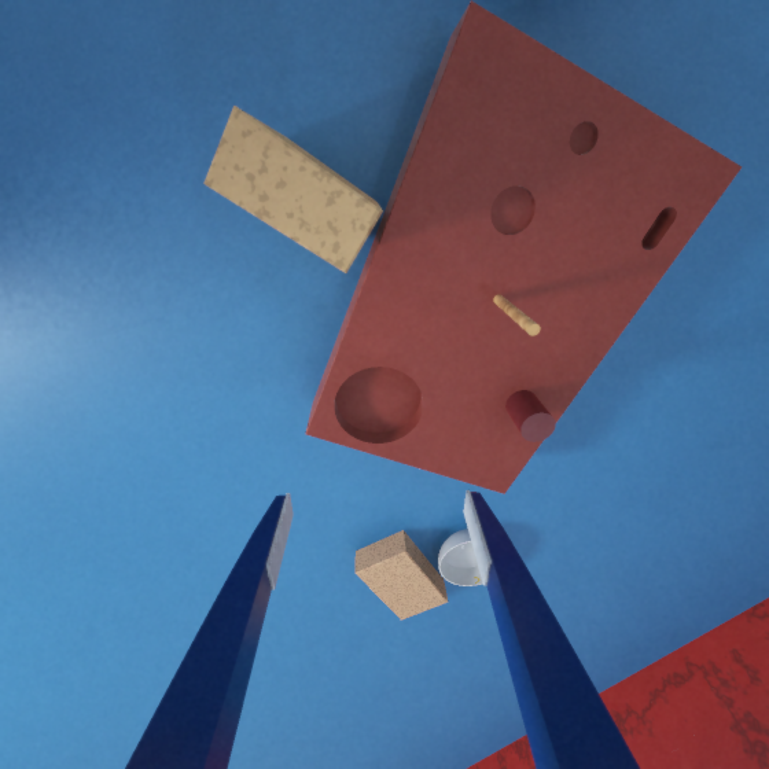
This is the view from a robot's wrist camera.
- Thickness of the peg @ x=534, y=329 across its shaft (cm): 0.4
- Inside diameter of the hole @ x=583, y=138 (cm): 1.1
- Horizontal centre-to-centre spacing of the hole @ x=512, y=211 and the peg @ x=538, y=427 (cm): 9.2
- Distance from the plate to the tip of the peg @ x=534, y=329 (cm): 4.0
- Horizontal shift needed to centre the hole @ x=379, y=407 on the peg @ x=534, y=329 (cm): 7.6
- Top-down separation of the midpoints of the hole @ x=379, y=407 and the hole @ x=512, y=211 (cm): 10.5
